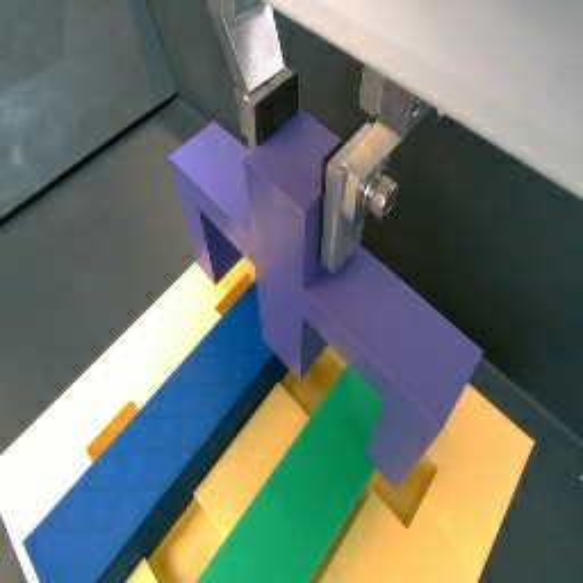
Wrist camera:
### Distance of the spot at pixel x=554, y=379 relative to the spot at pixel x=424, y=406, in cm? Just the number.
18.9

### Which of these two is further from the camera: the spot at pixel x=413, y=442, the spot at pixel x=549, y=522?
spot at pixel x=549, y=522

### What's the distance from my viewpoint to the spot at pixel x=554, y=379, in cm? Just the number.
25.3

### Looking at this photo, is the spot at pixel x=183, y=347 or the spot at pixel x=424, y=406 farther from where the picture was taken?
spot at pixel x=183, y=347

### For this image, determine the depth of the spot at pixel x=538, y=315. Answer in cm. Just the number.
24.3

